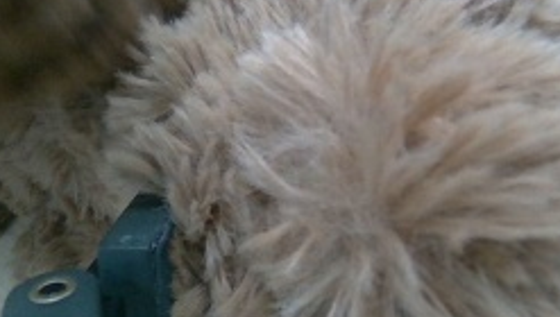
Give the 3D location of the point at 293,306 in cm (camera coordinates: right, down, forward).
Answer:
(0.2, 2.1, 6.9)

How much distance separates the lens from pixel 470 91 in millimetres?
70

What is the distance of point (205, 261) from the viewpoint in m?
0.081

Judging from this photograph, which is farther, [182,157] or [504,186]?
[182,157]

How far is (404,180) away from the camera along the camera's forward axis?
0.069 metres

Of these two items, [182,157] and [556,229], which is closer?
[556,229]

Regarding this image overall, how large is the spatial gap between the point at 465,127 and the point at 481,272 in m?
0.020

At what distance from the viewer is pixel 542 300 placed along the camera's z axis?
62mm

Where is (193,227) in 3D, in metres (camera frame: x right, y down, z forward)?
(-0.014, 0.012, 0.083)

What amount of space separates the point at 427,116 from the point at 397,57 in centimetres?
1.0

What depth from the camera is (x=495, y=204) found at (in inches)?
2.55

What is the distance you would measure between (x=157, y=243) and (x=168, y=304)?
10 millimetres

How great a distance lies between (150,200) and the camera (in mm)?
90

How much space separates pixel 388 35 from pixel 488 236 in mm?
34

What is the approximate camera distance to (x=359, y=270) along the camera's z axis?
0.067 meters

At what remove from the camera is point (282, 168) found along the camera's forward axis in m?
0.076

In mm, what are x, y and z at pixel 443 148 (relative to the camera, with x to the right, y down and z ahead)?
(23, -1, 68)

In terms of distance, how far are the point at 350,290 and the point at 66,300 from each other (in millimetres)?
41

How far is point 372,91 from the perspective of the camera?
0.073m
